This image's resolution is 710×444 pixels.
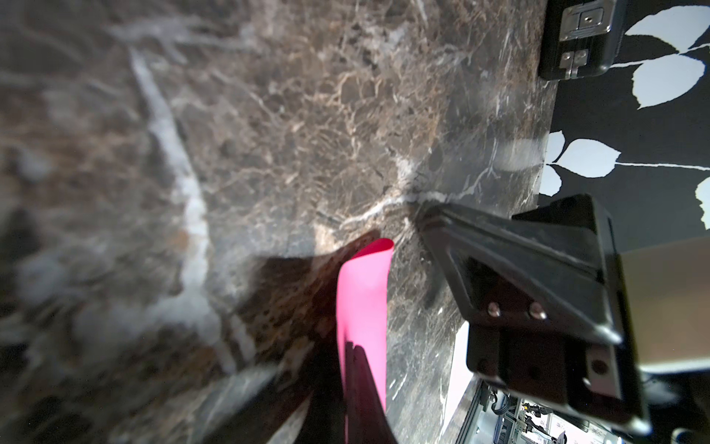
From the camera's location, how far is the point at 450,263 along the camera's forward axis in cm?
11.6

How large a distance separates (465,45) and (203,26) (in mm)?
139

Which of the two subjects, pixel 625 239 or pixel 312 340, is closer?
pixel 312 340

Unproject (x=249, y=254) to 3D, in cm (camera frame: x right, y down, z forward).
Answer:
(-2.5, 0.9, 6.4)

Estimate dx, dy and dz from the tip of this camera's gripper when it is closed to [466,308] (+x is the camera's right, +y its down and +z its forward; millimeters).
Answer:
(61, -6, 34)

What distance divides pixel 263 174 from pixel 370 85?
0.049 metres

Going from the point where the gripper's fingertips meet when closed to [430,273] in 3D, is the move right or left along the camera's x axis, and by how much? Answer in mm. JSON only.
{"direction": "right", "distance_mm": 52}

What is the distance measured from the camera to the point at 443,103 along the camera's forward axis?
0.130m

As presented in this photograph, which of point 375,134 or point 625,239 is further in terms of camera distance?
point 625,239

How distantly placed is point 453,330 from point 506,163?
6.64 inches

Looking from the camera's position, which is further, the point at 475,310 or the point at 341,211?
the point at 475,310

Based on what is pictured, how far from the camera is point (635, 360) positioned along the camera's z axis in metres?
0.094

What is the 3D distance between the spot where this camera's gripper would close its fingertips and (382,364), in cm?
3.3

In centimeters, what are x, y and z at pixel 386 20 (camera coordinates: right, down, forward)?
(1.3, -6.3, 8.6)

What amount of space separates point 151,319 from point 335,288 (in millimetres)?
55

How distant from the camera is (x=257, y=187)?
0.204ft

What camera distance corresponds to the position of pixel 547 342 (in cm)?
11.8

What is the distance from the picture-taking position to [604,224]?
0.402 feet

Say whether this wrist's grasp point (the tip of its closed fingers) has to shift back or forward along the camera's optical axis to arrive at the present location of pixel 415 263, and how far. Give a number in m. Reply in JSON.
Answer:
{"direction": "forward", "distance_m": 0.043}

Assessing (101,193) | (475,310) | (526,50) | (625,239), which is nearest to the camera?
(101,193)

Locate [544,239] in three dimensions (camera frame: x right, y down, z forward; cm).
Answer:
(8.1, 0.9, 10.3)

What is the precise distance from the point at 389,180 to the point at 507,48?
177 millimetres

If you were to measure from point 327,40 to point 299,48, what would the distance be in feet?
0.034

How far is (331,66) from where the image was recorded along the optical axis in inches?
2.85

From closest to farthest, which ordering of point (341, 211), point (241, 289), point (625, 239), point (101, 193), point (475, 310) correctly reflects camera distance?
point (101, 193) < point (241, 289) < point (341, 211) < point (475, 310) < point (625, 239)

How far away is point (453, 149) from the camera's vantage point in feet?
0.489

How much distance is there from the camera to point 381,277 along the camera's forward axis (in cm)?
10.8
